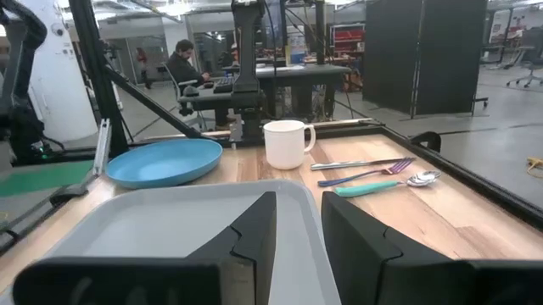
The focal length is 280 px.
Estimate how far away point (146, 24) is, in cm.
428.0
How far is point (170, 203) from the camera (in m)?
0.489
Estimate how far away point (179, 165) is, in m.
0.652
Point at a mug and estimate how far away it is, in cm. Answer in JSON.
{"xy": [288, 143], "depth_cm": 57.3}
